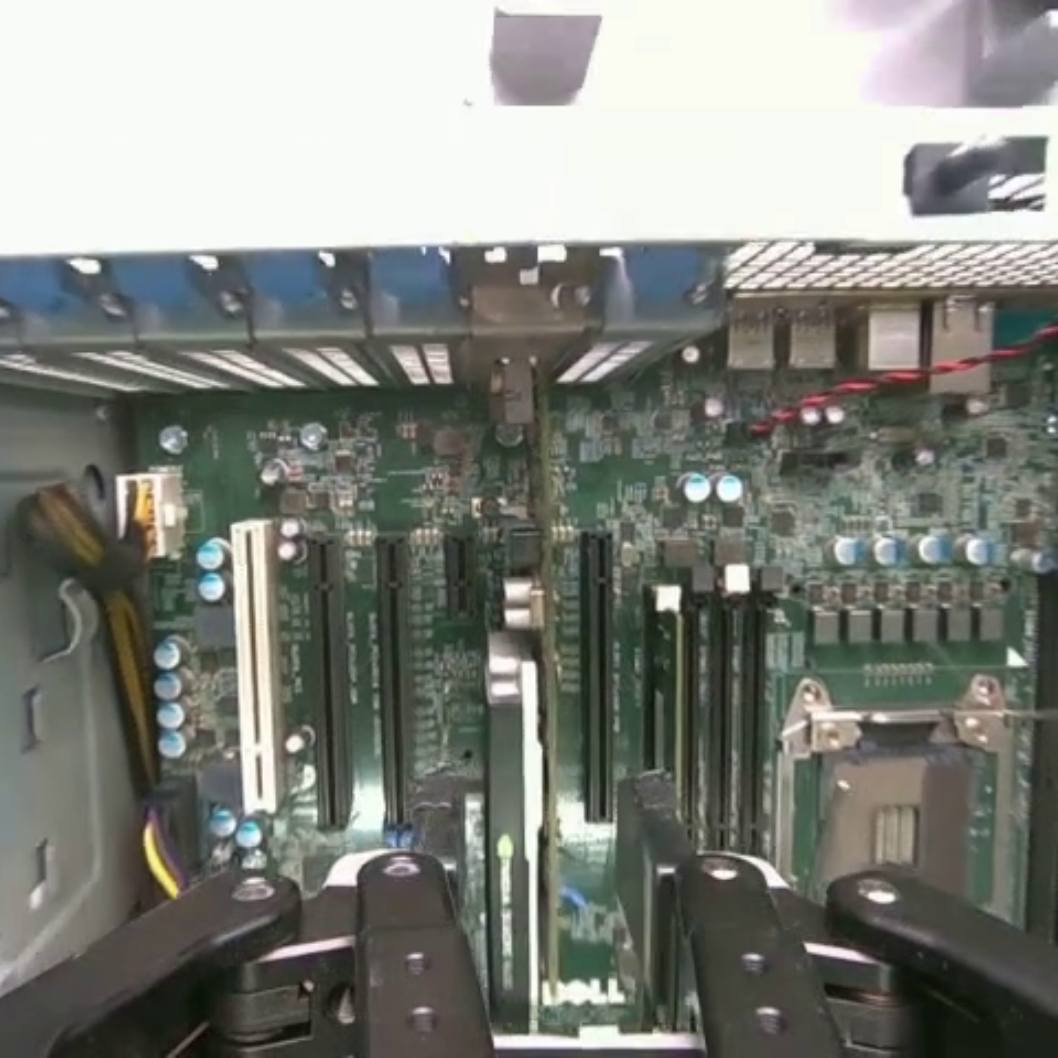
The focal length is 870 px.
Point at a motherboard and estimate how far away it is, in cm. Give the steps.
Pixel: (441, 618)
Opposite edges: (161, 741), (1041, 621)
Span in pixels = sqrt((1041 - 161)**2 + (741 - 621)**2) = 888 px
Real span ~ 27.5 cm
Distance = focal length * real span / span in pixels = 870 * 27.5 / 888 = 26.9 cm
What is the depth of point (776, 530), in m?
0.265
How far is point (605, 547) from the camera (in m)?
0.257
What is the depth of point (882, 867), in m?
0.274
